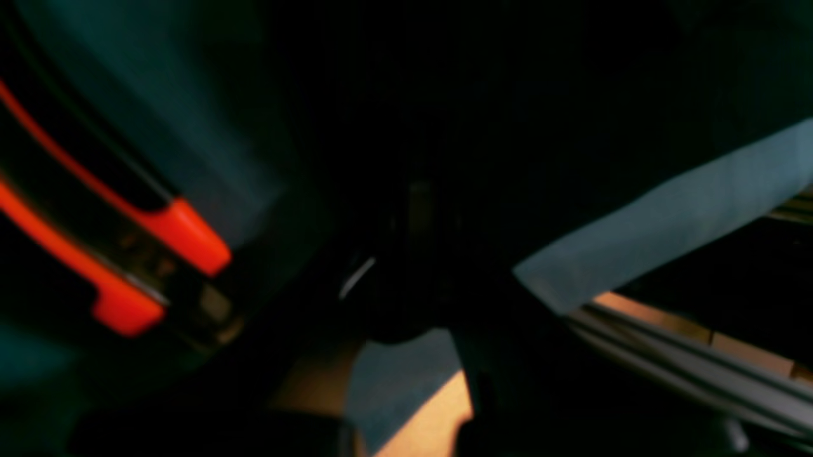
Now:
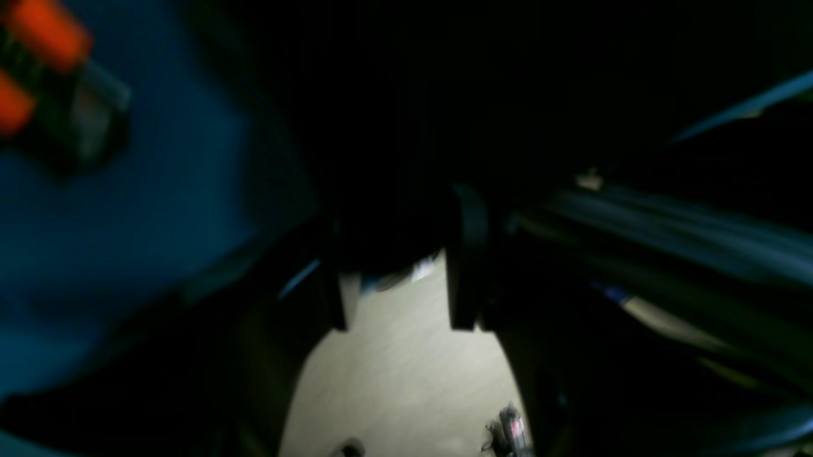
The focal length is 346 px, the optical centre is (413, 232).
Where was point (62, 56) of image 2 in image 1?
[192, 259]
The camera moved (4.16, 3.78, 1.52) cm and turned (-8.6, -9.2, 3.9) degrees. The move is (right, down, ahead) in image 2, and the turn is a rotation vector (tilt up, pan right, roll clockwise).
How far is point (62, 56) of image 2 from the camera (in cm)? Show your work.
Same point in image 1: (192, 259)
Lens distortion: too large to triangulate
Depth by eye ≈ 7.9 cm
